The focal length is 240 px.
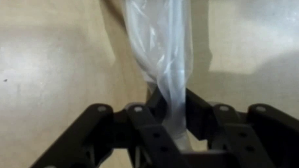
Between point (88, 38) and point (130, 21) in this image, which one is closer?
point (130, 21)

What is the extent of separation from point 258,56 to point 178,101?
84mm

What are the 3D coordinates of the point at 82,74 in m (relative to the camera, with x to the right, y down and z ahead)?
(-0.054, -0.008, 0.189)

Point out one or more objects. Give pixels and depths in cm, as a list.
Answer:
- white plastic spoon (175, 23): 15.2 cm

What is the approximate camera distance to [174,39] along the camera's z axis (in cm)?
15.2

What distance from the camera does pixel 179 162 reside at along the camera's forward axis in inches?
3.28

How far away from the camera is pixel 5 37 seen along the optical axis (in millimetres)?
180

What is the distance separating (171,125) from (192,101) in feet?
0.132

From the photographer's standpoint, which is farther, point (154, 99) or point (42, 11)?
point (42, 11)

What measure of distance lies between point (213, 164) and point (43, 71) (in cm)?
14.9

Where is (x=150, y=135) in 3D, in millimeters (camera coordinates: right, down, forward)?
(0, 21, 101)

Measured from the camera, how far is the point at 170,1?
151mm

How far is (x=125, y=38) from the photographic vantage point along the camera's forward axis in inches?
7.26

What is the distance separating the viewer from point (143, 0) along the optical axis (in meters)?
0.158

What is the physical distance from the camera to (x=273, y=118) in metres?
0.123

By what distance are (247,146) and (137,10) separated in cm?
10.7

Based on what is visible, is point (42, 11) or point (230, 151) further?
point (42, 11)

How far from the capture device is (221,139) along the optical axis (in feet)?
0.338
